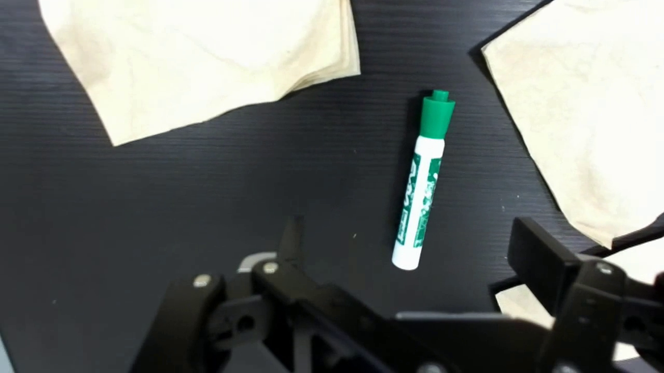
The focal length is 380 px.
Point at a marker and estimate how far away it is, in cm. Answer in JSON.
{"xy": [437, 105], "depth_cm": 21.4}
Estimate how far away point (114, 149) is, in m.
0.238
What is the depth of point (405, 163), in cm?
24.5
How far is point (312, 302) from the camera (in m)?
0.091
